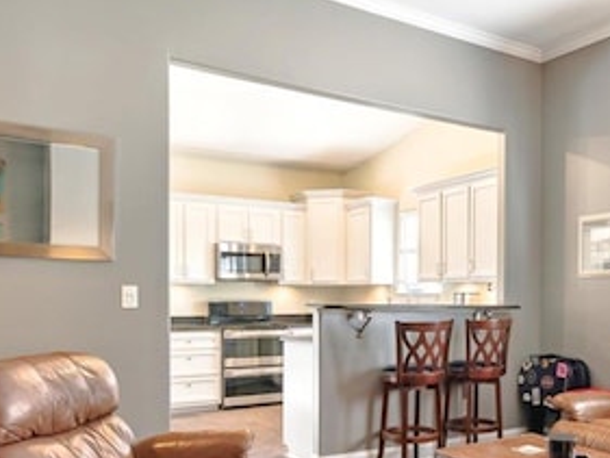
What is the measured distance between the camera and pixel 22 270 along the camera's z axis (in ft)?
11.9

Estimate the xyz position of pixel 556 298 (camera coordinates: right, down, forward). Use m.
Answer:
(2.11, 0.57, 5.10)

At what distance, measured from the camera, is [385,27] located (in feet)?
15.8

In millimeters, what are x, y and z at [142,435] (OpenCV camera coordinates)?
(-885, 1163, 3741)

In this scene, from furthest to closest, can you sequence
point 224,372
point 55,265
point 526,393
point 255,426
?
point 224,372 → point 255,426 → point 526,393 → point 55,265

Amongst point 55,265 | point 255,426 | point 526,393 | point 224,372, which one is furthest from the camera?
point 224,372

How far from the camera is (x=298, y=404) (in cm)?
473

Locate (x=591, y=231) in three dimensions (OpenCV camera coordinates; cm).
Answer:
(227, 0, 483)

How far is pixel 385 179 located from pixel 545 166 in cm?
310

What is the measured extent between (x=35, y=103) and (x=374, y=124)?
14.3 ft

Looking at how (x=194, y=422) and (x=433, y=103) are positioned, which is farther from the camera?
(x=194, y=422)

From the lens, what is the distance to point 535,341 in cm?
518

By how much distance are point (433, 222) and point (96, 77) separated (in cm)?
407

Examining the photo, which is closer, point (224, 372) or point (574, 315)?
point (574, 315)

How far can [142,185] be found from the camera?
12.9 ft

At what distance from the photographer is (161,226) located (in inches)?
155

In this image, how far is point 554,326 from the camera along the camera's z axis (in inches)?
200

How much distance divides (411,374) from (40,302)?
2231 mm

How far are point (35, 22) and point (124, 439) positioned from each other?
2.20 meters

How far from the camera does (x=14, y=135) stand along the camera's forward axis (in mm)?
3670

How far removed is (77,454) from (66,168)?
162cm

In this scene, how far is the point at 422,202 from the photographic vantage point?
7.20 meters

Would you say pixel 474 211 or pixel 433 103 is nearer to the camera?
pixel 433 103
